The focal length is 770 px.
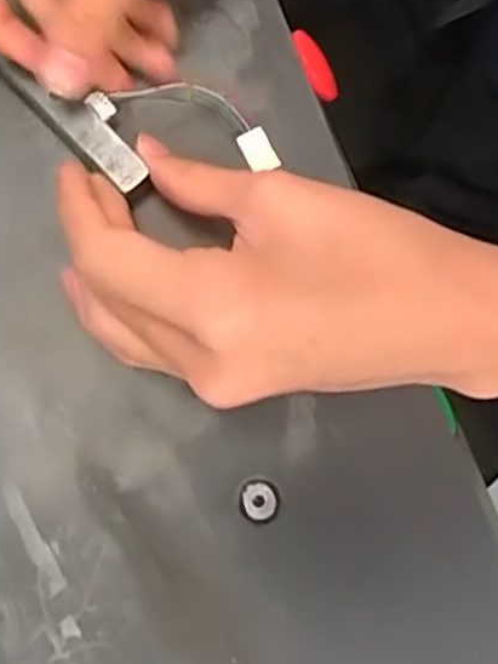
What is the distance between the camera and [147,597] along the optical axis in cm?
26.7

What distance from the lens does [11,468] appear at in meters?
0.268

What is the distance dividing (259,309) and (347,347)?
34mm

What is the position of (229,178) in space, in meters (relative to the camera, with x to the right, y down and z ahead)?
(-0.007, -0.053, 0.257)

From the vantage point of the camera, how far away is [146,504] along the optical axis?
0.270 meters

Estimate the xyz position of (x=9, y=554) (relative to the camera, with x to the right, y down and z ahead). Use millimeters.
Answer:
(-80, 72, 267)

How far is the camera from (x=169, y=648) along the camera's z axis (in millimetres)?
267

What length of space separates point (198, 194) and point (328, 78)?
13.7cm

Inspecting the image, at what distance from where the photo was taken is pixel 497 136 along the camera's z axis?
455mm

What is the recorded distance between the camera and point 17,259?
28.3 centimetres

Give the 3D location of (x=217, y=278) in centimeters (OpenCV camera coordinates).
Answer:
(-0.9, -1.7, 22.2)

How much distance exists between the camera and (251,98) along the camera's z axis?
307 millimetres

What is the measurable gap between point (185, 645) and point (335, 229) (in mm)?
142

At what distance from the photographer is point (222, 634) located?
26.8 cm

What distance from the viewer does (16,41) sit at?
0.263 m

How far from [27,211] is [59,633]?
0.144m

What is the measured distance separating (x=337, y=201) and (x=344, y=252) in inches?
0.81
